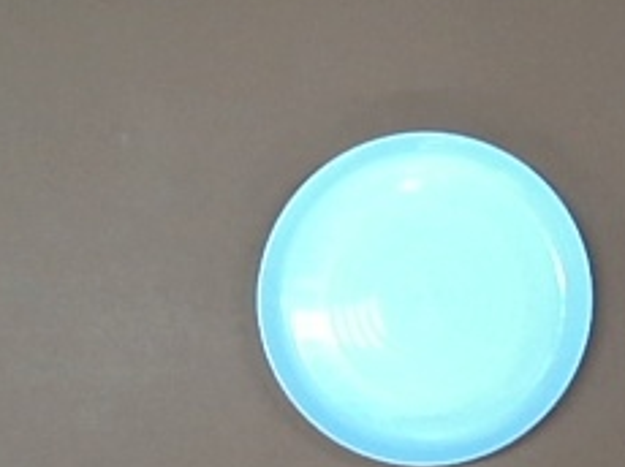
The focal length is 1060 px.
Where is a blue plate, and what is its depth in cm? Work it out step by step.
Pixel: (427, 278)
Endpoints: (425, 131), (425, 465)
Apparent span = 465 − 131 = 334 px
Actual span ≈ 18.7 cm
Distance = focal length × actual span / apparent span = 1060 × 18.7 / 334 = 59.3 cm
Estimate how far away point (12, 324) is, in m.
0.61
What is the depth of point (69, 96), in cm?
61.2
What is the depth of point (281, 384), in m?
0.58
